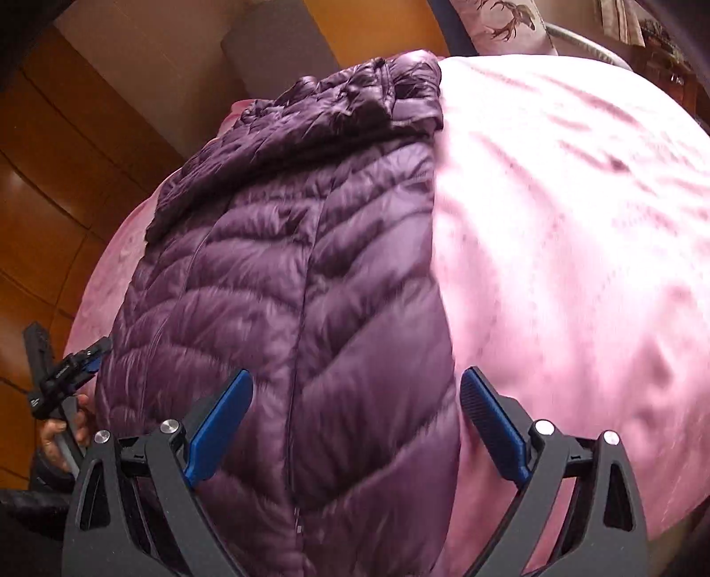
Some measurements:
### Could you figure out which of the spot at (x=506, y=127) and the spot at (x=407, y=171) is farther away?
The spot at (x=506, y=127)

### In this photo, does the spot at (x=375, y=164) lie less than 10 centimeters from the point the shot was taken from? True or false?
False

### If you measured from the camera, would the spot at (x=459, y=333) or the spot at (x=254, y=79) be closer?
The spot at (x=459, y=333)

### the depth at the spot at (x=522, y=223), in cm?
15.5 centimeters

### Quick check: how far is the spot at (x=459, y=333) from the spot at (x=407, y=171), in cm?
11.4 centimeters

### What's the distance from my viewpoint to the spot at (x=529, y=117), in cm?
19.6 centimeters

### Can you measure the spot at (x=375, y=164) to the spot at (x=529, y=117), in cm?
19.0 centimeters

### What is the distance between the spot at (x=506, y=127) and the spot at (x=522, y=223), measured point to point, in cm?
13.2 centimeters

